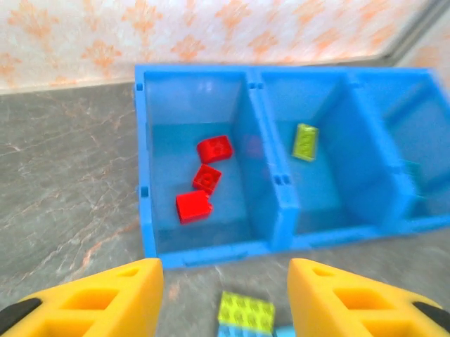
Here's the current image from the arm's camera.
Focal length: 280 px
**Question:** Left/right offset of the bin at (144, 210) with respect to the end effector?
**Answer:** 3.0 in left or so.

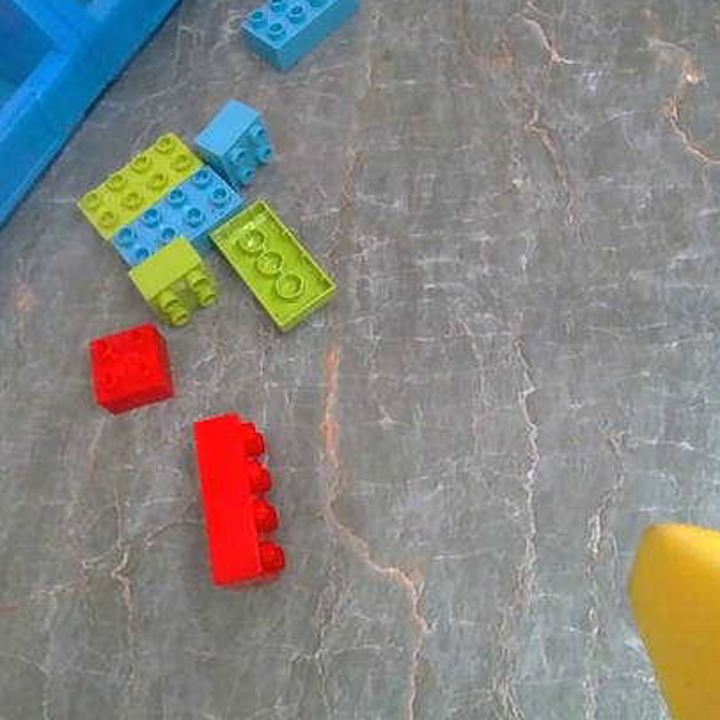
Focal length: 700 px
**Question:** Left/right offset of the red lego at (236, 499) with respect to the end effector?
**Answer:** 0.7 in left or so.

